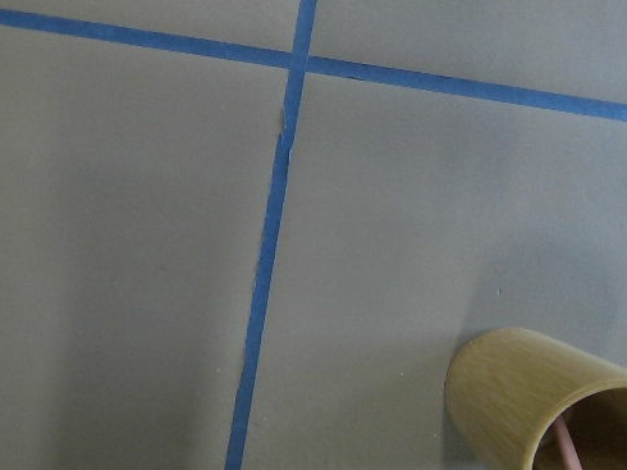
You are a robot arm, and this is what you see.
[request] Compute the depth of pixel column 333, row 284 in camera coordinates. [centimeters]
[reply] 37 cm
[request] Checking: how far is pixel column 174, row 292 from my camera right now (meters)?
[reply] 0.36 m
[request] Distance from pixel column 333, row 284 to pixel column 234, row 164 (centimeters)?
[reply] 10 cm
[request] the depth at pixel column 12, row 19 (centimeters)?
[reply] 36 cm
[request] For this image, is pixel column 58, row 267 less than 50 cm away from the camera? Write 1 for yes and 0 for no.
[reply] 1
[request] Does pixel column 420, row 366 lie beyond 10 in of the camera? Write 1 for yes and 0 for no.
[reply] 1
